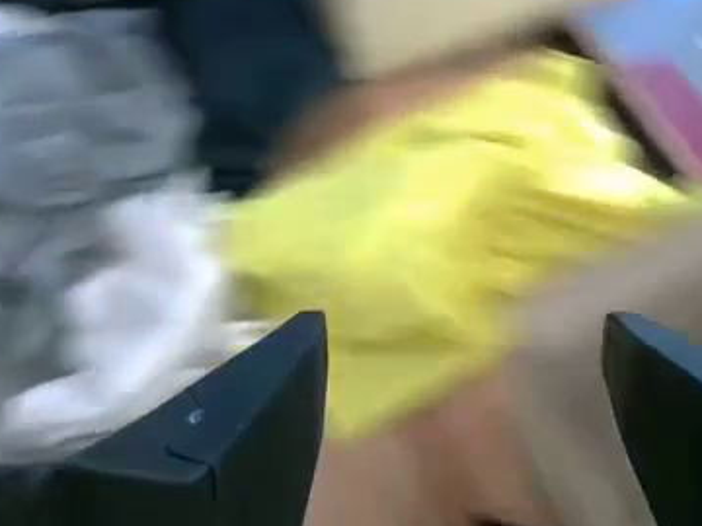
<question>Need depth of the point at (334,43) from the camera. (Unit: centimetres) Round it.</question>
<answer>Looks like 51 centimetres.</answer>
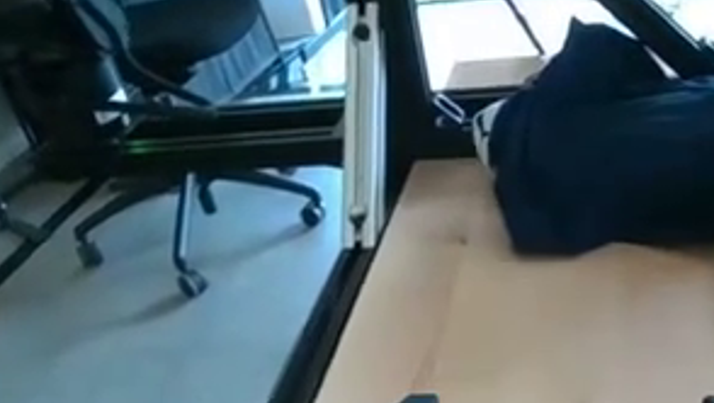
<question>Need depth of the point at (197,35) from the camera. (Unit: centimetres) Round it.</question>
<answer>Looks like 233 centimetres.</answer>
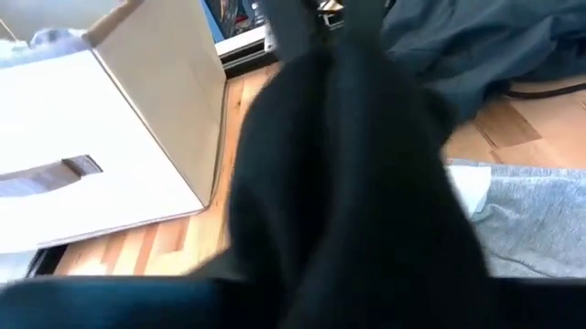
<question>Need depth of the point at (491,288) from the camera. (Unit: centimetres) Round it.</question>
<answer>Looks like 4 centimetres.</answer>
